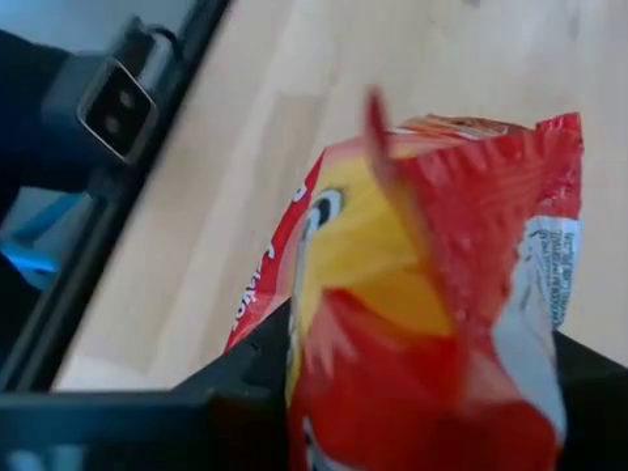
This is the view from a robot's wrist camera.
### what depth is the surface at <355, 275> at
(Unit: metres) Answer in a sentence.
The camera is 0.059 m from the surface at <355, 275>.

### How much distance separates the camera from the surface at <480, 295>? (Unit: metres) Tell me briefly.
Around 0.056 m.

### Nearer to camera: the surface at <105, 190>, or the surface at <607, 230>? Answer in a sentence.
That would be the surface at <607, 230>.

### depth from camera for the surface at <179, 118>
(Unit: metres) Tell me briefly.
Looks like 0.276 m.

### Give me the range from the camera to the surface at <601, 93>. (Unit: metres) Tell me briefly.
Around 0.236 m.

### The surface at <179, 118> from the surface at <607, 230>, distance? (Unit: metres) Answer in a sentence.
That's roughly 0.253 m.

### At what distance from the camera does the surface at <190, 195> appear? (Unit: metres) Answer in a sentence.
The depth is 0.252 m.

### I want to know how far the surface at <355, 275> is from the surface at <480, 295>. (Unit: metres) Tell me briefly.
Roughly 0.017 m in a straight line.

